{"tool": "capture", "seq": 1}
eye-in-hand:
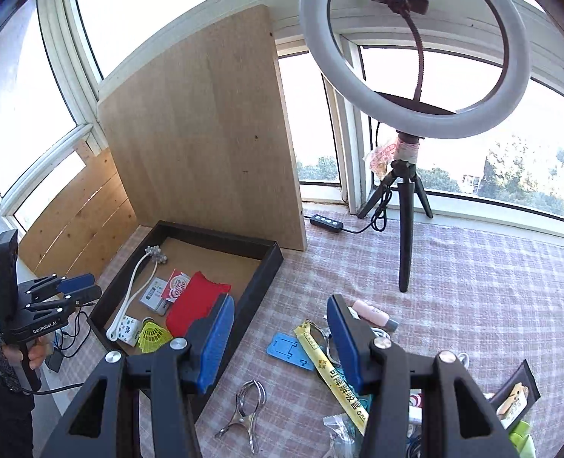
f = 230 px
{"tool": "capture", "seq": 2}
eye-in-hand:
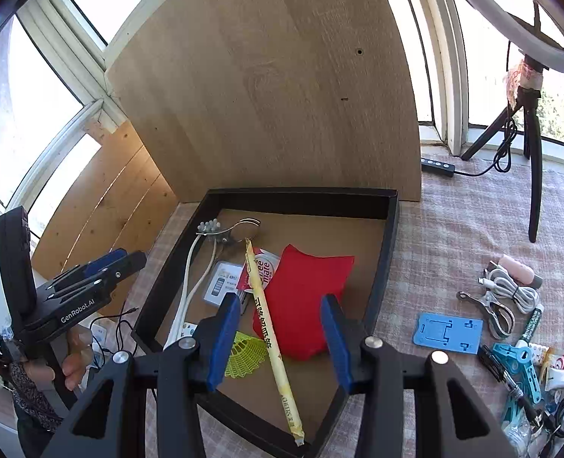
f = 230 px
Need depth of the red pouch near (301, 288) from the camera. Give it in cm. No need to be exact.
25
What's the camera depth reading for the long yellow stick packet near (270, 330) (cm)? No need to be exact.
22
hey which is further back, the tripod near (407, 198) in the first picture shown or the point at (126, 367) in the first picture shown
tripod near (407, 198) in the first picture shown
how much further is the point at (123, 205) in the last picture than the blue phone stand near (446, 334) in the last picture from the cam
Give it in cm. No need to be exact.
30
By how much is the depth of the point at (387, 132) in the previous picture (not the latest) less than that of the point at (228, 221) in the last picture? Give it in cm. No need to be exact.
7
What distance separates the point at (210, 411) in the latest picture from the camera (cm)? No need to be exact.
19
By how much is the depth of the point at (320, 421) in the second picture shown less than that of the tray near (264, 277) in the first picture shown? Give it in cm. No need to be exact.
18
